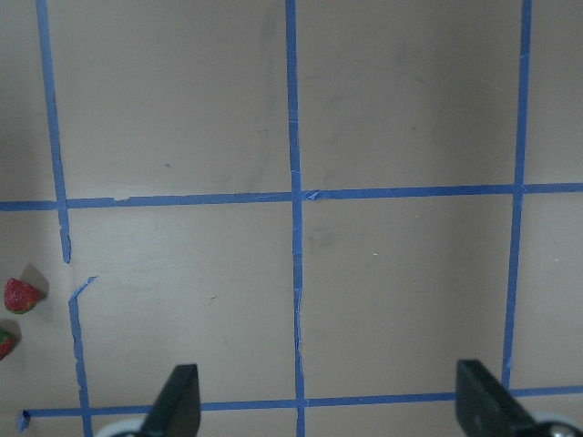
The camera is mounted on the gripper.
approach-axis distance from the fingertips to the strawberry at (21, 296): 0.26 m
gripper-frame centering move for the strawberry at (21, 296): 0.29 m to the left / 0.05 m down
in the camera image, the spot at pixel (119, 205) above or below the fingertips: above
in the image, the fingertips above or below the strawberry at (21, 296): below
